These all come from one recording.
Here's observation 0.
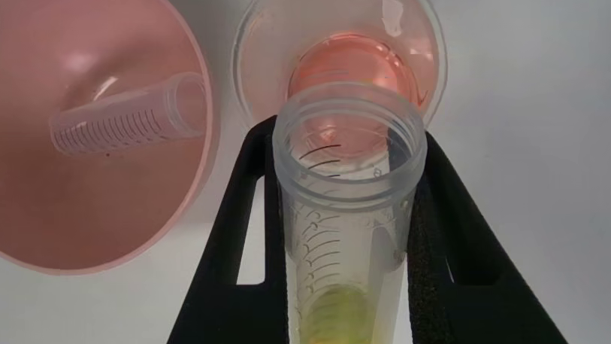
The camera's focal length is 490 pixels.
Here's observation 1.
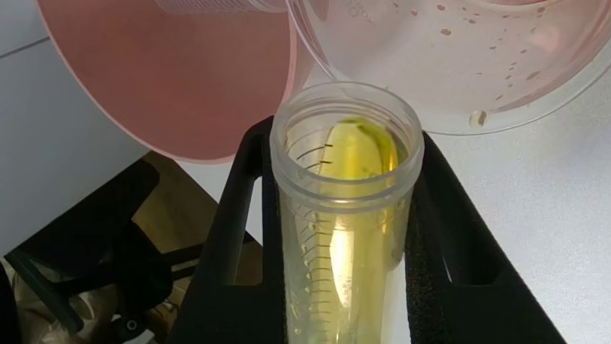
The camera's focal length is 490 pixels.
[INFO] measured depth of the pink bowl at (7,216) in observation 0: 0.253 m
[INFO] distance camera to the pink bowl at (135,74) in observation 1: 0.259 m
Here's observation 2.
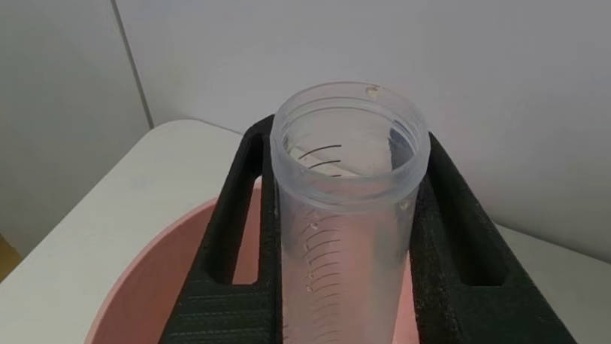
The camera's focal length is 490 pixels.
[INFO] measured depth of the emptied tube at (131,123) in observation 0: 0.246 m
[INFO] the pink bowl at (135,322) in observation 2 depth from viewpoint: 0.174 m
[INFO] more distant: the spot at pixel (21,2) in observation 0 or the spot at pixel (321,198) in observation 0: The spot at pixel (21,2) in observation 0
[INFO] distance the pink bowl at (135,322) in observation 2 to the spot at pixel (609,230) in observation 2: 0.242 m
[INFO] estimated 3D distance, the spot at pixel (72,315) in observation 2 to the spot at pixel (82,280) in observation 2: 0.019 m
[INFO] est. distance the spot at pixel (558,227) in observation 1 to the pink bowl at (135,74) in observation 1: 0.232 m
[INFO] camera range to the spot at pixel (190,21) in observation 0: 0.299 m
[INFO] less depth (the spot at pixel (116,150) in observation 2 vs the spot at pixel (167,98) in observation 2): The spot at pixel (167,98) in observation 2
